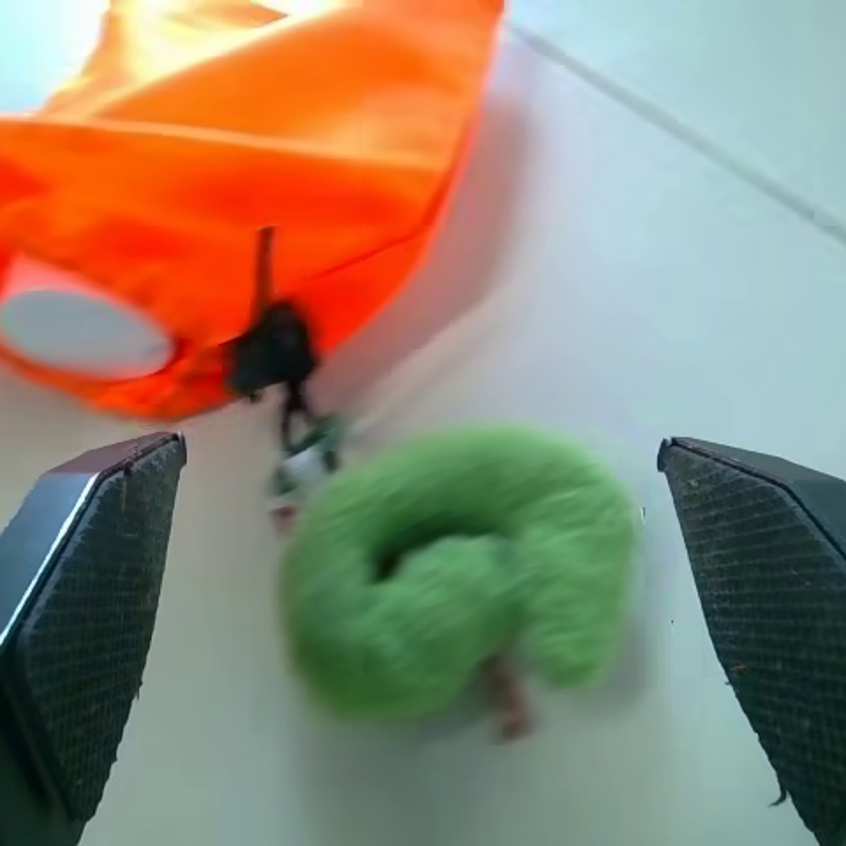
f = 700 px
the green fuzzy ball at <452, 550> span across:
4.6cm
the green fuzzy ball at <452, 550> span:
6.7cm
